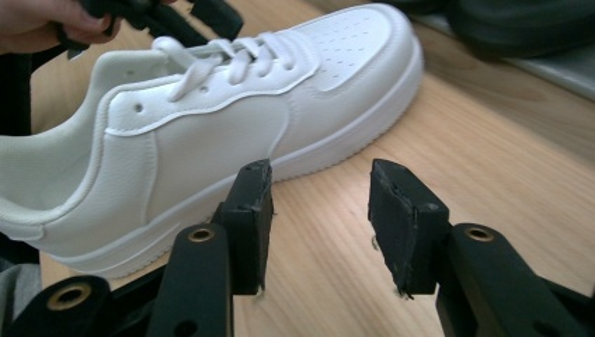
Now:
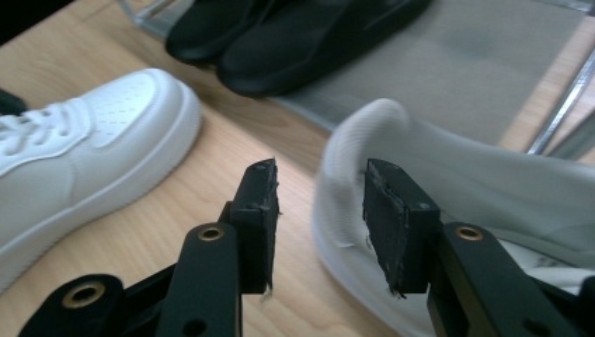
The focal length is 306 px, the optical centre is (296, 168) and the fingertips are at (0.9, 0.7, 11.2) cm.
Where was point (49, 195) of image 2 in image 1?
[256, 142]
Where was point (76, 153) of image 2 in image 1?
[297, 95]
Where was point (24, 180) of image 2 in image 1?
[239, 118]
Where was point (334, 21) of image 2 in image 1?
out of view
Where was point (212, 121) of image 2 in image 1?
[425, 84]
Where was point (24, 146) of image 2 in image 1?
[248, 76]
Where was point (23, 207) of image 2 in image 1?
[228, 151]
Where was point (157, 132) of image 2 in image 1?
[385, 84]
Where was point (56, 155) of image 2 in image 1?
[279, 92]
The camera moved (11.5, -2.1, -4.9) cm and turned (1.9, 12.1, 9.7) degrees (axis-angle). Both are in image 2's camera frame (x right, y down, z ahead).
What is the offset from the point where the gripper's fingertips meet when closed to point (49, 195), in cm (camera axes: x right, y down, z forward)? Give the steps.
In image 1: (256, 142)
Lens distortion: small
With the camera's turn undone = (256, 142) rotated by (-1.9, -12.1, -9.7) degrees = (185, 164)
Parallax in x = 185 - 49 = 136 px
Pixels from centre = 185 - 296 = -111 px
Depth = (focal length * move right - pixels from centre * move ahead) / parallax = (306 * 11.5 - (-111) * (-4.9)) / 136 = (3519 - 543.9) / 136 = 2975.1 / 136 = 21.9 cm
Right of the camera: about -17.9 cm
Down from the camera: about 2.0 cm
Offset = (right, down, depth) - fingertips = (-17.9, 2.0, 21.9) - (0.9, 0.7, 11.2) = (-18.8, 1.3, 10.7) cm
If I closed now, would that point be between the fingertips? no
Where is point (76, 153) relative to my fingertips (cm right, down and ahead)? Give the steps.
In image 1: (297, 95)
Lens distortion: small
With the camera's turn undone = (297, 95) rotated by (-1.9, -12.1, -9.7) degrees = (220, 110)
Parallax in x = 220 - 76 = 144 px
Pixels from centre = 220 - 296 = -76 px
Depth = (focal length * move right - pixels from centre * move ahead) / parallax = (306 * 11.5 - (-76) * (-4.9)) / 144 = (3519 - 372.4) / 144 = 3146.6 / 144 = 21.9 cm
Right of the camera: about -15.9 cm
Down from the camera: about -1.0 cm
Offset = (right, down, depth) - fingertips = (-15.9, -1.0, 21.9) - (0.9, 0.7, 11.2) = (-16.8, -1.7, 10.7) cm
If I closed now, would that point be between the fingertips? no
